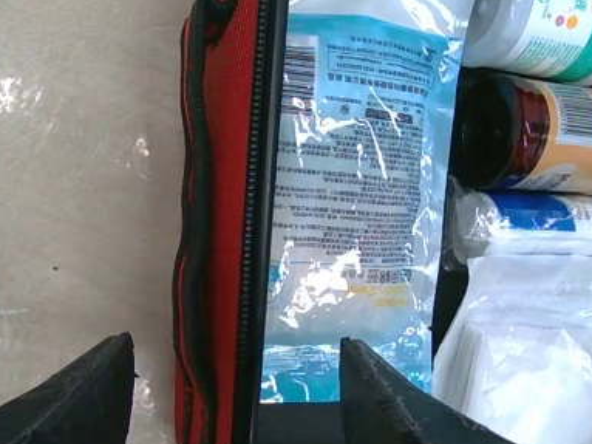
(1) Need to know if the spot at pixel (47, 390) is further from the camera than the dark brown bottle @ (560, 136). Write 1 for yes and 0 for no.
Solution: 0
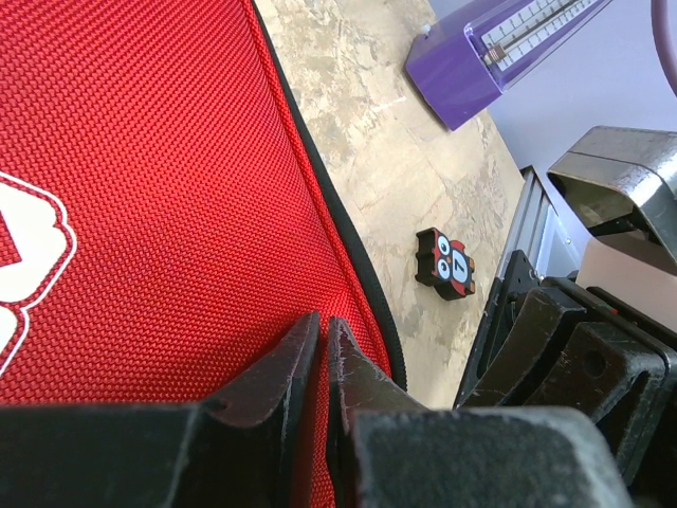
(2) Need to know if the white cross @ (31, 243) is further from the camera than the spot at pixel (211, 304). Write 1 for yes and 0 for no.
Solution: 0
